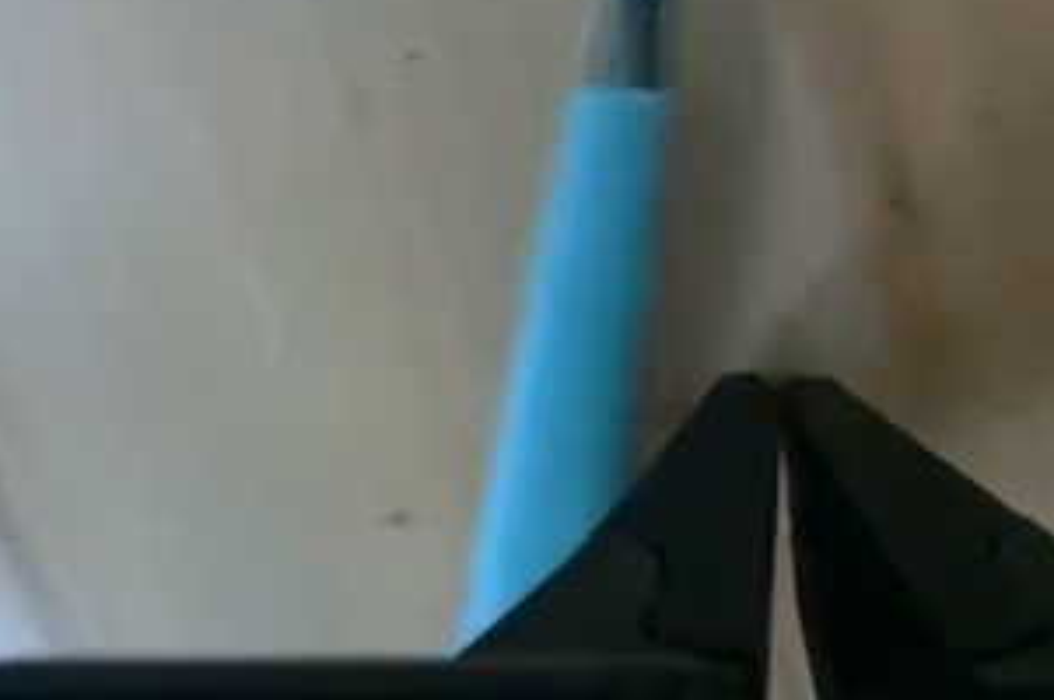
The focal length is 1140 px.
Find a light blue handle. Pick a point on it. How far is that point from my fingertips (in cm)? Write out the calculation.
Where the fingertips would meet: at (780, 422), depth ≈ 11.0 cm
Light blue handle: at (590, 271), depth ≈ 10.5 cm
Forward = object depth - fingertip depth = 10.5 - 11.0 = -0.5 cm
Right of the fingertips ≈ -1.8 cm
Down from the fingertips ≈ -1.5 cm
Distance = sqrt(forward^2 + right^2 + down^2) = sqrt((-0.5)^2 + (-1.8)^2 + (-1.5)^2) = 2.4 cm
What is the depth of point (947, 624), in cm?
6.2
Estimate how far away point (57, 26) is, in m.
0.11
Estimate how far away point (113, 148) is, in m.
0.11
